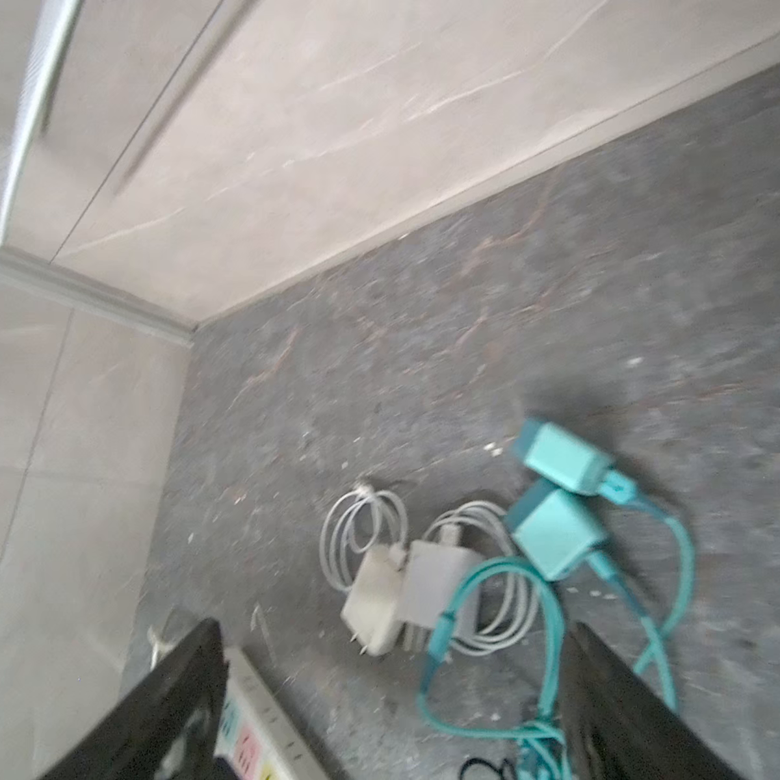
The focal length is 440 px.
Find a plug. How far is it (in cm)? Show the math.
Location: (552, 450)
Edge pixels: (563, 488), (589, 442)
Apparent span = sqrt((589 - 563)**2 + (488 - 442)**2) = 53 px
True span ~ 2.8 cm
Distance from the camera = focal length * true span / apparent span = 440 * 2.8 / 53 = 23.2 cm
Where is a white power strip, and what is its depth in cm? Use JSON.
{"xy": [261, 745], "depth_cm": 37.3}
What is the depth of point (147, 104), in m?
0.381
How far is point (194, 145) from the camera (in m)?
0.421
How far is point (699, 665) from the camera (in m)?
0.216
